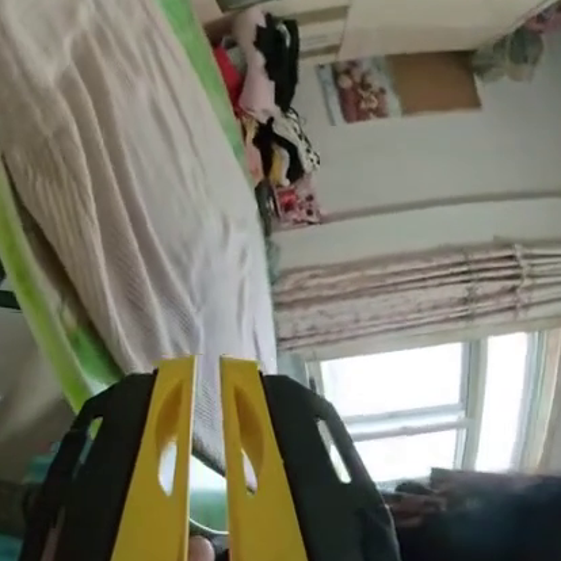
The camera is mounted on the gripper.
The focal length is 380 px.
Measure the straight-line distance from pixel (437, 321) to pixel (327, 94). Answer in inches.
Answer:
It's about 68 inches.
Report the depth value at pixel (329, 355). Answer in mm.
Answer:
Looks like 2812 millimetres.
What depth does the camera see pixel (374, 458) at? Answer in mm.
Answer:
Maybe 3186 millimetres.
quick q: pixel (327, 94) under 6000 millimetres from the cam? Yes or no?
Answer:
Yes
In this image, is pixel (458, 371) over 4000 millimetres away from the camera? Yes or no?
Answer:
No
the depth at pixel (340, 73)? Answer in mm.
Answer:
Roughly 2525 millimetres from the viewpoint.
